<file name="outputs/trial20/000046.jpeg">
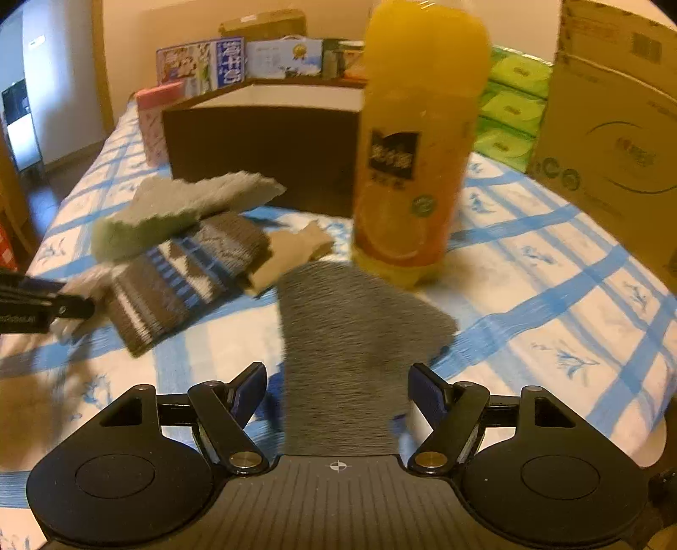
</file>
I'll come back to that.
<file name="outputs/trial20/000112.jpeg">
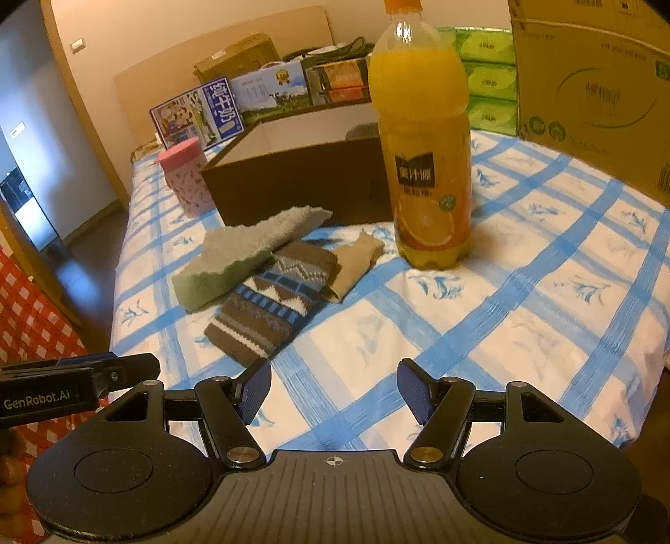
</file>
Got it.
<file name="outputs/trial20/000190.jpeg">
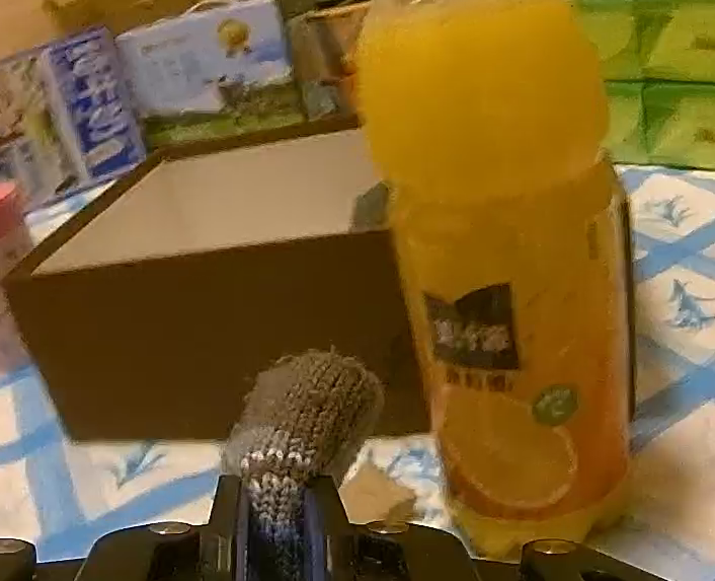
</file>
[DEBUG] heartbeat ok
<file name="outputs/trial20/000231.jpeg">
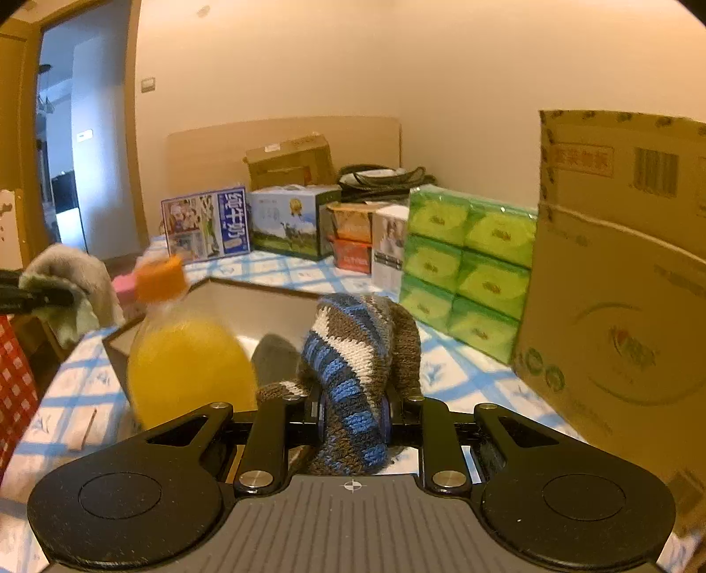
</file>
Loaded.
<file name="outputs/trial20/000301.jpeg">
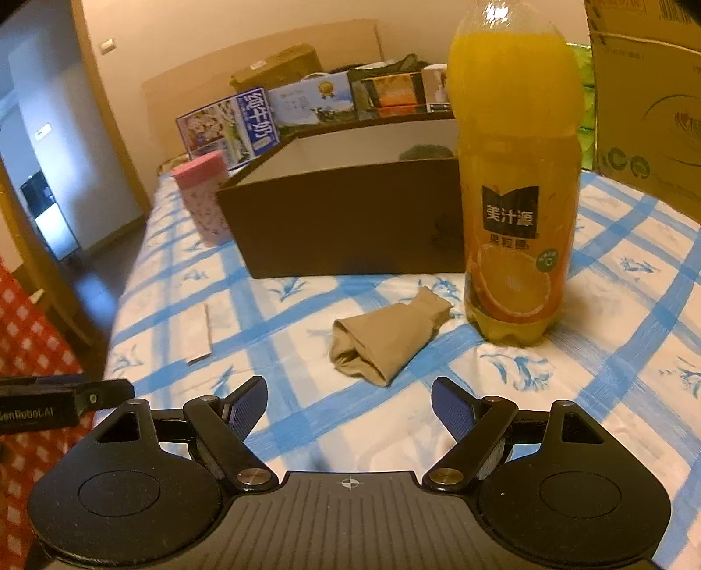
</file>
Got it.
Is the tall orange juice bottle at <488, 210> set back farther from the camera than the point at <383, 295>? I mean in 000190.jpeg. no
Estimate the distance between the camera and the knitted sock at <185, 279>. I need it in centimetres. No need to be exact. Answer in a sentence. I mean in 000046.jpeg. In camera coordinates, the knitted sock at <185, 279> has a depth of 23 centimetres.
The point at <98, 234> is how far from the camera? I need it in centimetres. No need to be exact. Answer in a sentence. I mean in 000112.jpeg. Measured from the camera, the point at <98, 234> is 218 centimetres away.
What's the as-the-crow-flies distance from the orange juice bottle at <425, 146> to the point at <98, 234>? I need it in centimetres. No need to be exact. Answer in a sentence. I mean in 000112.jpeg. Taking depth into account, the orange juice bottle at <425, 146> and the point at <98, 234> are 294 centimetres apart.
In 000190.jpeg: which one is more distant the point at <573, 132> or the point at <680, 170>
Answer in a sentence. Of the point at <573, 132> and the point at <680, 170>, the one sitting further away is the point at <680, 170>.
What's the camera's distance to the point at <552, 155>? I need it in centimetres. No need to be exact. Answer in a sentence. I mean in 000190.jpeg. Judging by eye, the point at <552, 155> is 24 centimetres from the camera.
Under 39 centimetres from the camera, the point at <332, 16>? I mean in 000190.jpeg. no
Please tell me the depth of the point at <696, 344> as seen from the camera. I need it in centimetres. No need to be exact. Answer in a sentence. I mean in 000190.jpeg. Looking through the camera, the point at <696, 344> is about 42 centimetres away.
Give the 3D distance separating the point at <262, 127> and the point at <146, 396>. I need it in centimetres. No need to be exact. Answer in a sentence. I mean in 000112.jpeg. The 3D distance between the point at <262, 127> and the point at <146, 396> comes to 59 centimetres.
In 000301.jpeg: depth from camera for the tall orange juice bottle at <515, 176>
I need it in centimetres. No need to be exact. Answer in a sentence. The tall orange juice bottle at <515, 176> appears at a camera distance of 16 centimetres.
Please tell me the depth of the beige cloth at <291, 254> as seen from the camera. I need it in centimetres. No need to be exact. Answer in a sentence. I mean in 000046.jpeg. Along the camera's viewing axis, the beige cloth at <291, 254> is 27 centimetres out.
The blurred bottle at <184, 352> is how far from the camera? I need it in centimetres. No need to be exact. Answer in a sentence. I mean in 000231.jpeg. The camera sees the blurred bottle at <184, 352> at a depth of 16 centimetres.
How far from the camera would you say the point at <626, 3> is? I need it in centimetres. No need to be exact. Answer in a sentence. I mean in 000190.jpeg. Measured from the camera, the point at <626, 3> is 64 centimetres away.
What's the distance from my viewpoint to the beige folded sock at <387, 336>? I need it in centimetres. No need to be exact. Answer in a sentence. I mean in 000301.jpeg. Judging by eye, the beige folded sock at <387, 336> is 25 centimetres from the camera.
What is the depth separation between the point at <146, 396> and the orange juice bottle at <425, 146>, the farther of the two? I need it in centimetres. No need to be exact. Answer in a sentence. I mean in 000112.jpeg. The orange juice bottle at <425, 146> is farther from the camera than the point at <146, 396> by 15 centimetres.
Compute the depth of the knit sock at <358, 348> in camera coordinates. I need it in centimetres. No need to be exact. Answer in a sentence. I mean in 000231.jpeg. The distance between the lens and the knit sock at <358, 348> is 12 centimetres.
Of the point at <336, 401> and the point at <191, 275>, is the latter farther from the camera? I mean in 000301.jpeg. yes
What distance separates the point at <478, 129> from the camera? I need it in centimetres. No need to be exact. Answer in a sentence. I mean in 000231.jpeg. The point at <478, 129> lies at roughly 116 centimetres from the camera.
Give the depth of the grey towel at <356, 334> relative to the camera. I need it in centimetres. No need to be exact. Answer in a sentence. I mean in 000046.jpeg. The distance from the camera to the grey towel at <356, 334> is 15 centimetres.
